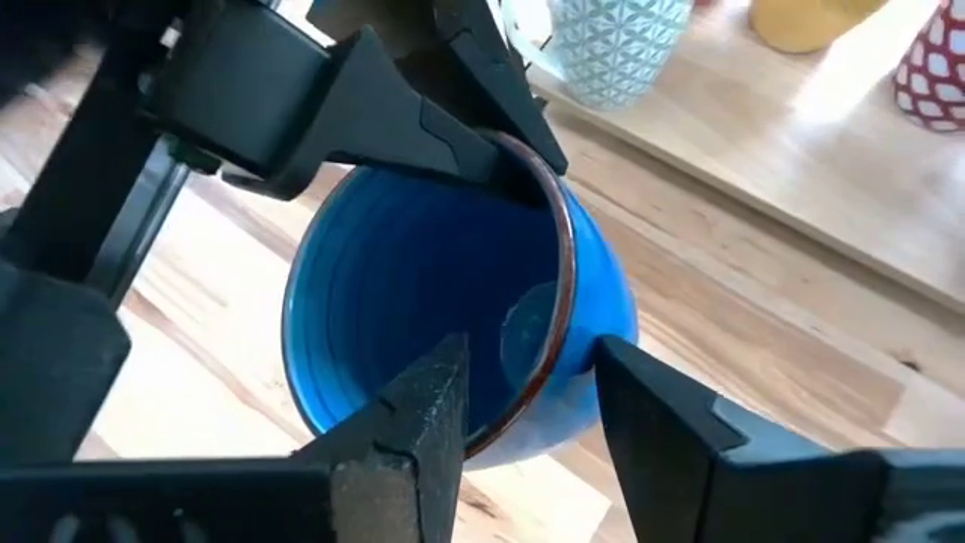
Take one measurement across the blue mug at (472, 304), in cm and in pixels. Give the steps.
Actual size ~ 9.3 cm
Edges: (284, 353), (619, 267)
Apparent size = sqrt((619 - 284)**2 + (353 - 267)**2) = 346 px
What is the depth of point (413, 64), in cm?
11.1
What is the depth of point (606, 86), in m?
0.305
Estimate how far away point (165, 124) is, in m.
0.071
